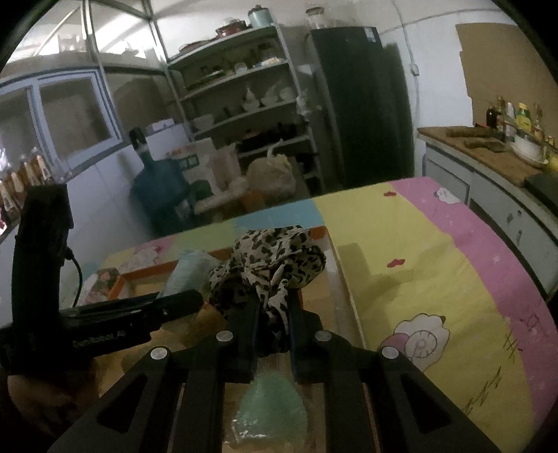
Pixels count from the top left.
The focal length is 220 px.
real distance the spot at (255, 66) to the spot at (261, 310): 2.01 meters.
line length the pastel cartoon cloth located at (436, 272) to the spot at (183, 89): 2.02 meters.
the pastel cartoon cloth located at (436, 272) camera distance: 0.16 meters.
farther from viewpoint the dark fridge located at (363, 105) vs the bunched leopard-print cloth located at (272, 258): The dark fridge.
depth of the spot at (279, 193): 0.94 meters.
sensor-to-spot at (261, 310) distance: 0.10 meters.
